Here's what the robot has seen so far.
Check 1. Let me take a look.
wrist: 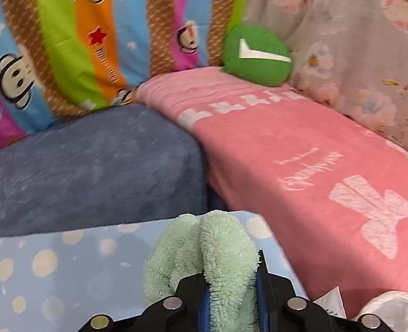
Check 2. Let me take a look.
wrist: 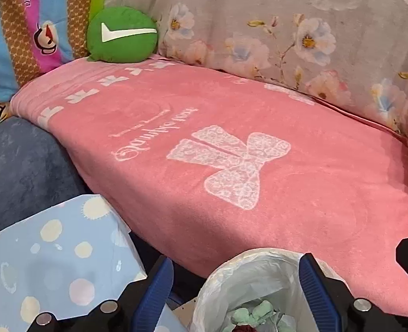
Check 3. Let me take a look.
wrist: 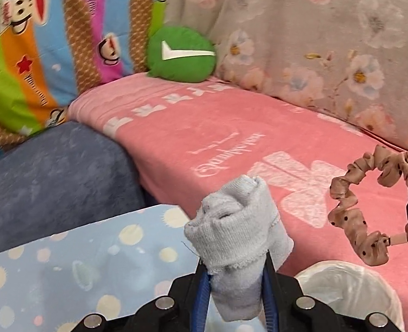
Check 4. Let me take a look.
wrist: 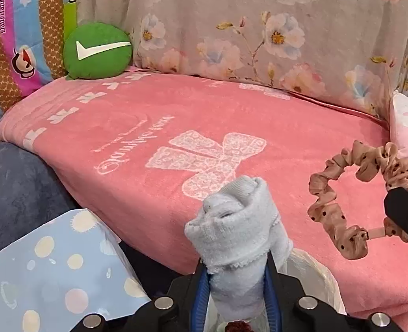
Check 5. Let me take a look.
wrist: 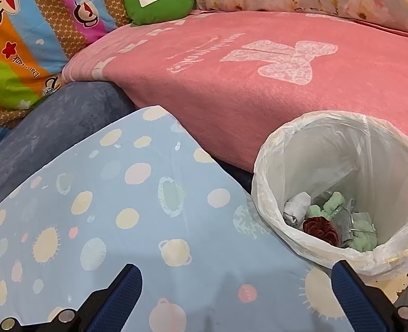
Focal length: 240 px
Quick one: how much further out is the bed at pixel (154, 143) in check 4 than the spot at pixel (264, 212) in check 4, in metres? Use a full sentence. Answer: Compared with the spot at pixel (264, 212) in check 4, the bed at pixel (154, 143) in check 4 is farther from the lens by 0.494 meters.
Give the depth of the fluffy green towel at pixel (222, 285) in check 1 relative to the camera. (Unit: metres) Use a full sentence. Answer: The distance between the lens and the fluffy green towel at pixel (222, 285) in check 1 is 0.098 meters.
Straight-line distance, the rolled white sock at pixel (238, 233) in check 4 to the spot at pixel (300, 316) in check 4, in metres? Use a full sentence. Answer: A string stretched from the rolled white sock at pixel (238, 233) in check 4 to the spot at pixel (300, 316) in check 4 would measure 0.043 meters.
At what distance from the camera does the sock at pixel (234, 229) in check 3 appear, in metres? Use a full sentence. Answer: The distance between the lens and the sock at pixel (234, 229) in check 3 is 0.096 meters.
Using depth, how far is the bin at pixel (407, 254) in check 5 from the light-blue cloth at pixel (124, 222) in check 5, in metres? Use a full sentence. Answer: The light-blue cloth at pixel (124, 222) in check 5 lies at a distance from the bin at pixel (407, 254) in check 5 of about 0.353 meters.
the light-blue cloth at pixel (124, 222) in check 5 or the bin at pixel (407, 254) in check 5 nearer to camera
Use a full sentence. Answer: In the depth comparison of the light-blue cloth at pixel (124, 222) in check 5 and the bin at pixel (407, 254) in check 5, the closer one is the bin.
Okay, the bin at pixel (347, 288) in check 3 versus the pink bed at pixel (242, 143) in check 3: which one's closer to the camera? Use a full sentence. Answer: Between the bin at pixel (347, 288) in check 3 and the pink bed at pixel (242, 143) in check 3, the one that comes first in depth is the bin.
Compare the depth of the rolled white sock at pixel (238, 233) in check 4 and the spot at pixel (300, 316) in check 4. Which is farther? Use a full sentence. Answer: Of the rolled white sock at pixel (238, 233) in check 4 and the spot at pixel (300, 316) in check 4, the more distant from the viewpoint is the rolled white sock at pixel (238, 233) in check 4.
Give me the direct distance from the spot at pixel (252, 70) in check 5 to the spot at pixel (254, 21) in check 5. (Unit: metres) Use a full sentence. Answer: The direct distance between the spot at pixel (252, 70) in check 5 and the spot at pixel (254, 21) in check 5 works out to 0.477 meters.
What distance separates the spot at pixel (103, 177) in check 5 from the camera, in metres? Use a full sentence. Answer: In camera coordinates, the spot at pixel (103, 177) in check 5 has a depth of 0.384 meters.
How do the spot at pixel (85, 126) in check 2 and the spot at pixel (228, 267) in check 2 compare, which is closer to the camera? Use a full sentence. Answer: Of the spot at pixel (85, 126) in check 2 and the spot at pixel (228, 267) in check 2, the shallower in depth is the spot at pixel (228, 267) in check 2.
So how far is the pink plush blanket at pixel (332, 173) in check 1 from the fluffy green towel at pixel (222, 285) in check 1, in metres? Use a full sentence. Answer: The fluffy green towel at pixel (222, 285) in check 1 lies at a distance from the pink plush blanket at pixel (332, 173) in check 1 of about 0.591 meters.
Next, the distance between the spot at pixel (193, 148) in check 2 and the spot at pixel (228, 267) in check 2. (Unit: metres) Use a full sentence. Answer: The estimated distance from the spot at pixel (228, 267) in check 2 to the spot at pixel (193, 148) in check 2 is 0.285 meters.
